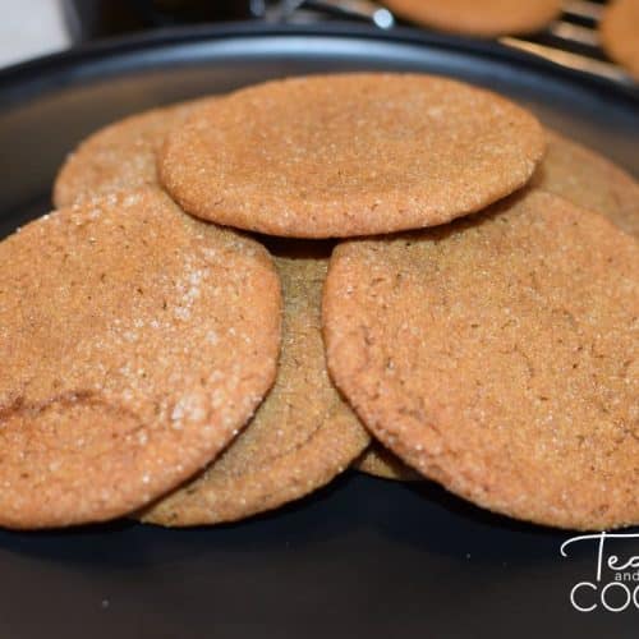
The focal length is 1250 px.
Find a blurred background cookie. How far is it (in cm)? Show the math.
Position in the image: (119, 155)
Edge pixels: (53, 198), (212, 97)
Size in pixels = √((212 − 53)² + (198 − 97)²) = 188 px
Actual size ≈ 4.3 cm
Depth = focal length × actual size / size in pixels = 1250 × 4.3 / 188 = 28.6 cm
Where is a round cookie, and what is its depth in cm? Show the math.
Position in the image: (350, 153)
Edge pixels: (162, 165), (542, 142)
Size in pixels = √((542 − 162)² + (165 − 142)²) = 381 px
Actual size ≈ 7.5 cm
Depth = focal length × actual size / size in pixels = 1250 × 7.5 / 381 = 24.6 cm
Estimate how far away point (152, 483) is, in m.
0.22
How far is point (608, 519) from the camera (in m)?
0.23
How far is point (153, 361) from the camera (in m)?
0.23
